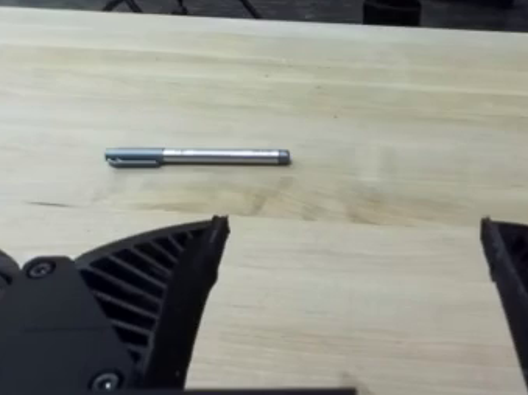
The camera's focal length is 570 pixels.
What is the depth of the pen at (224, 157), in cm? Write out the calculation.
Physical span ~ 14.2 cm
Endpoints: (106, 157), (290, 157)
Span in pixels = 290 - 106 = 184 px
Depth = focal length * physical span / span in pixels = 570 * 14.2 / 184 = 44.0 cm
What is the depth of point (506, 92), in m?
0.537
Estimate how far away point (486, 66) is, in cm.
57.6
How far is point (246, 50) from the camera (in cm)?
59.0
